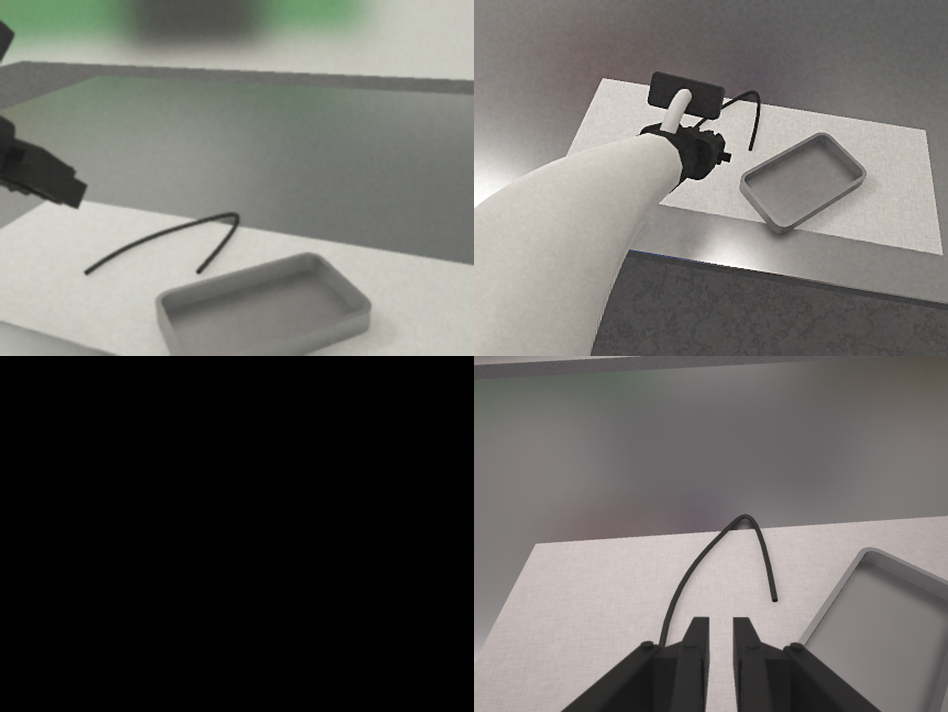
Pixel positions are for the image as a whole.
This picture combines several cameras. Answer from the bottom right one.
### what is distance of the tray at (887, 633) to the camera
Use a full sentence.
From the look of it, the tray at (887, 633) is 0.270 m from the camera.

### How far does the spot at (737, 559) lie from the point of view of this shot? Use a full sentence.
The range from the camera to the spot at (737, 559) is 0.345 m.

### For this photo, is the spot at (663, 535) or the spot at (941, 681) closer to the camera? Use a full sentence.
Looking at the spot at (663, 535) and the spot at (941, 681), the camera sits closer to the spot at (941, 681).

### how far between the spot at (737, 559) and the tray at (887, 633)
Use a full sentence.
The estimated distance from the tray at (887, 633) to the spot at (737, 559) is 0.170 m.

